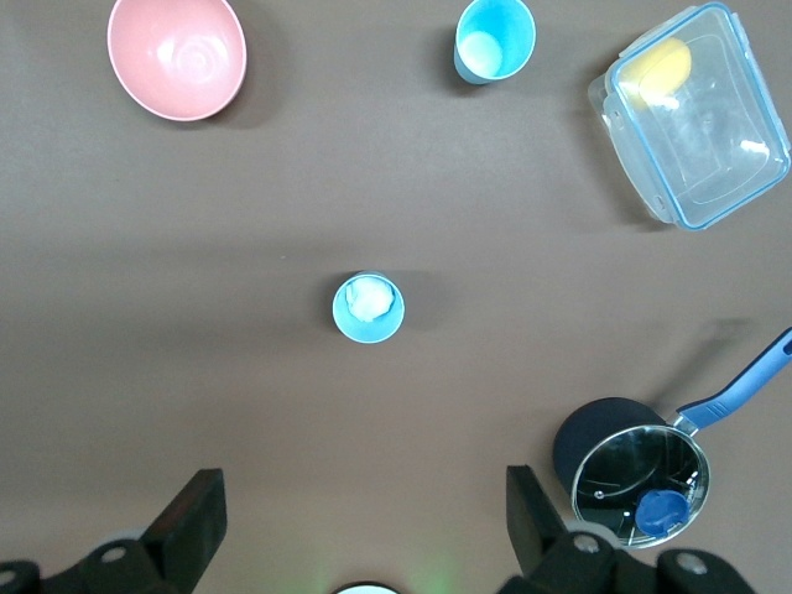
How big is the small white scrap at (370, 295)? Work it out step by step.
Real size ≈ 5.6 cm
Opposite edges: (349, 307), (390, 286)
Apparent size = √((390 - 349)² + (307 - 286)²) = 46 px
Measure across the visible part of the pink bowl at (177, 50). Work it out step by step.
Real size ≈ 13.1 cm
Opposite edges: (110, 60), (245, 60)
Apparent size = 245 - 110 = 135 px
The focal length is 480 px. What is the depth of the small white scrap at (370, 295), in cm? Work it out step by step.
Distance from the camera = focal length · real size / apparent size = 480 · 5.6 / 46 = 58.4 cm
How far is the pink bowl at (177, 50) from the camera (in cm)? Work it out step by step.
Distance from the camera = focal length · real size / apparent size = 480 · 13.1 / 135 = 46.6 cm
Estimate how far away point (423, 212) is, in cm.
57.1
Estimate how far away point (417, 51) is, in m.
0.526
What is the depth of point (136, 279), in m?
0.580
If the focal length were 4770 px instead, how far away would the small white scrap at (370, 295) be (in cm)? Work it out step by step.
Distance from the camera = focal length · real size / apparent size = 4770 · 5.6 / 46 = 580.7 cm
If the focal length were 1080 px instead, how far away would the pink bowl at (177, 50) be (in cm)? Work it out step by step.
Distance from the camera = focal length · real size / apparent size = 1080 · 13.1 / 135 = 104.8 cm
